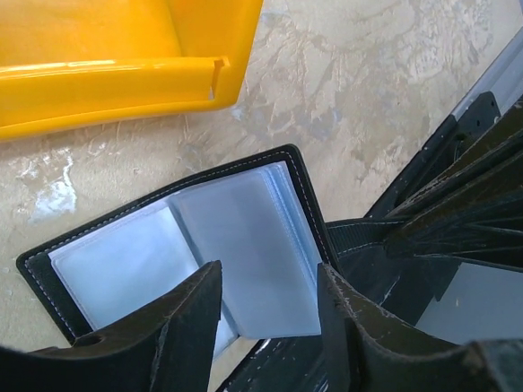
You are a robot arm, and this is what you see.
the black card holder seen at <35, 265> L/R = Left
